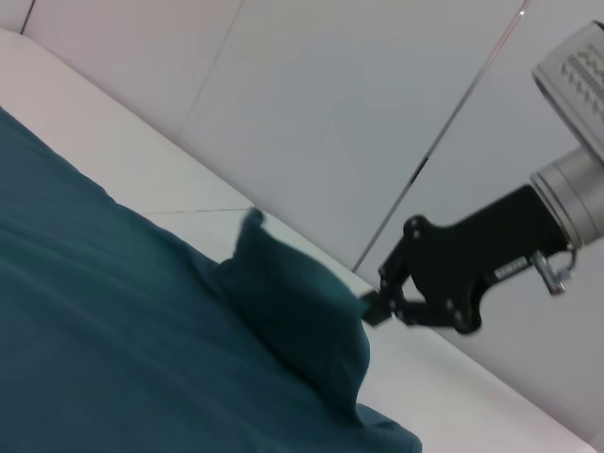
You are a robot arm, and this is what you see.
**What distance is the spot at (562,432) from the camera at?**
about 71.9 centimetres

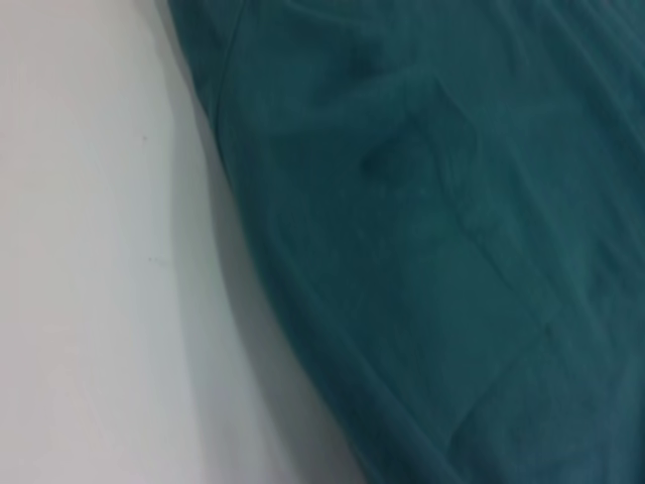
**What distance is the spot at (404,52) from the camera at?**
about 31.2 centimetres

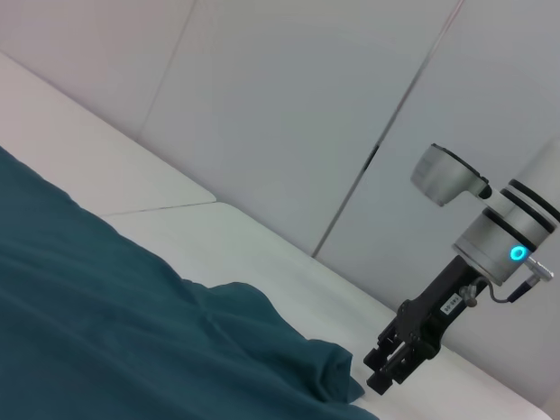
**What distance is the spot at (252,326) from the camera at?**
about 52.7 centimetres

